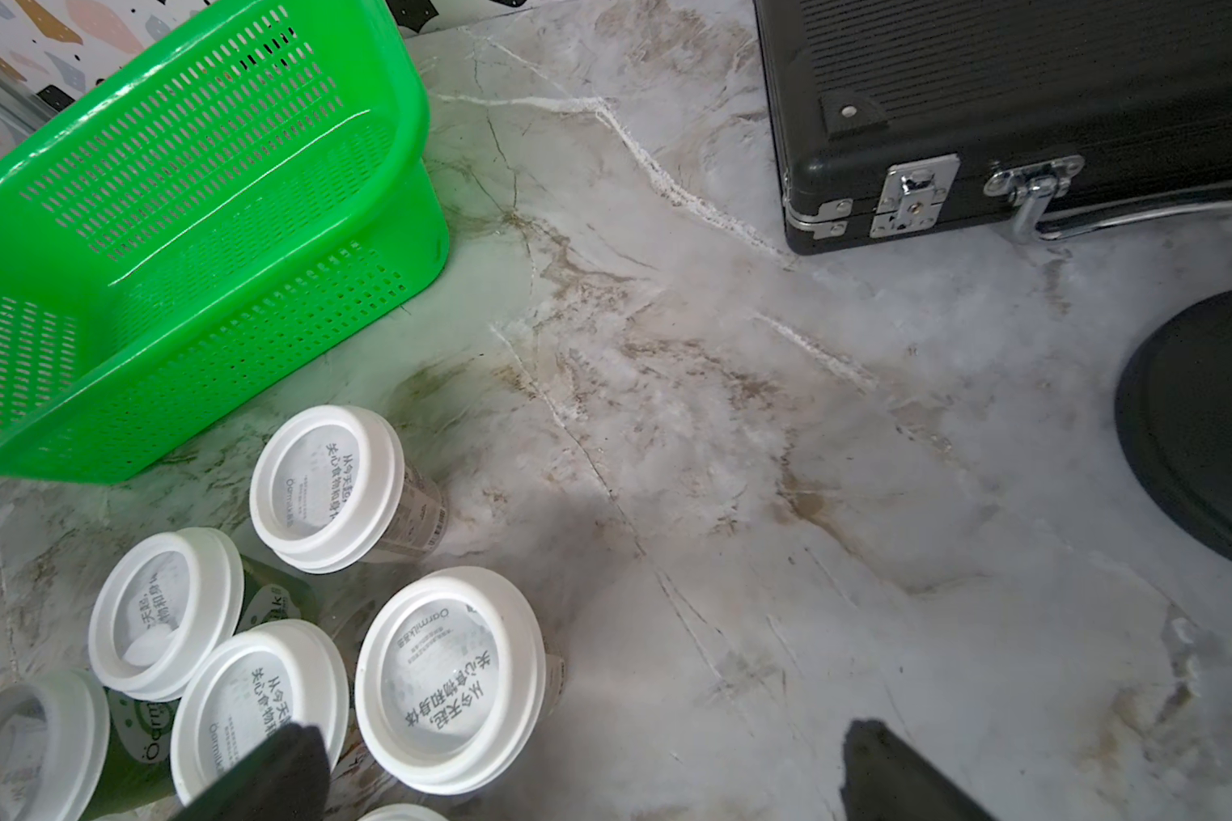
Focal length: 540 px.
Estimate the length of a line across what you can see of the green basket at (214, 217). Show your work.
Actual size ~ 24.6 cm
Opposite edges: (56, 119), (239, 403)
Size in the image = sqrt((239 - 56)**2 + (403 - 119)**2) = 338 px
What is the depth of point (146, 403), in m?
0.325
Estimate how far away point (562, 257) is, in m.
0.343
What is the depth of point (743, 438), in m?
0.269
